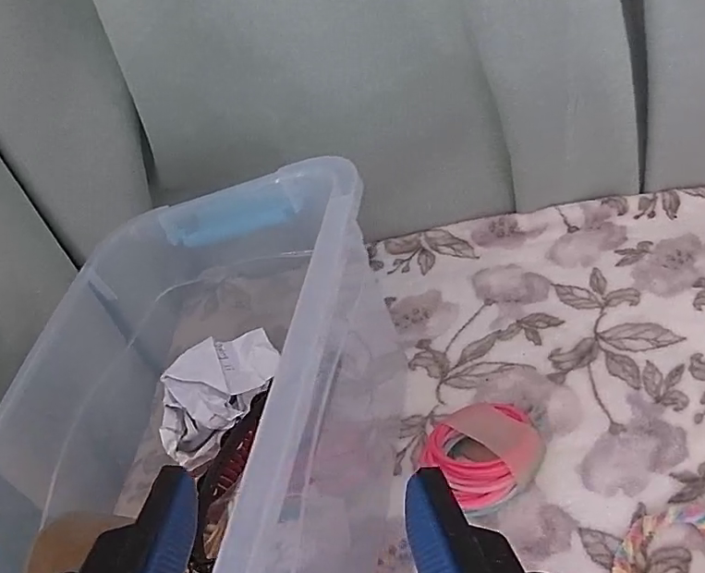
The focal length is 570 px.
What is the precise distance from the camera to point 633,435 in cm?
30.1

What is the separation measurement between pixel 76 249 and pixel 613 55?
0.443 m

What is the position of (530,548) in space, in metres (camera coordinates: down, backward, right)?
(0.140, -0.278, 0.101)

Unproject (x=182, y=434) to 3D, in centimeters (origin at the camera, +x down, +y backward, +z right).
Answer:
(9.7, -35.4, -11.1)

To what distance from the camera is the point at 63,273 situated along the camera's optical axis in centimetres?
43.1

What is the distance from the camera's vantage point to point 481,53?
36.0cm

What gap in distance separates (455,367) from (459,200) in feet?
0.491

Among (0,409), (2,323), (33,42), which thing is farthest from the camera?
(2,323)

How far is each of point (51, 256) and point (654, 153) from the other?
0.491 meters

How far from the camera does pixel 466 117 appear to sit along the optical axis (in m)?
0.411

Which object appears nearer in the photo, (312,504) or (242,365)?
(312,504)

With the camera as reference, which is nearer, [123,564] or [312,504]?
[123,564]

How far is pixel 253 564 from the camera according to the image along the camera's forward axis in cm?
16.0

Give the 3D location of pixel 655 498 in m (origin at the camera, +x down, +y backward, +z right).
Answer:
(0.112, -0.268, 0.171)

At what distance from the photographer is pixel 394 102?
40.0 cm

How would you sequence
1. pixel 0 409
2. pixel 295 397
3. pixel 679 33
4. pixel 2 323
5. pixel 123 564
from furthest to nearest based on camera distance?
pixel 2 323 > pixel 679 33 > pixel 0 409 > pixel 295 397 > pixel 123 564

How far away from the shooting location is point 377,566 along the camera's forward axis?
0.305 m

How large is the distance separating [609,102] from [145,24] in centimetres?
32.3

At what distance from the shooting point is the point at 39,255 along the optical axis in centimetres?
40.8

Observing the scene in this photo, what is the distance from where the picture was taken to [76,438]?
12.72 inches

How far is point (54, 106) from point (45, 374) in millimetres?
207

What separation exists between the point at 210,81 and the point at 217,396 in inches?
8.60
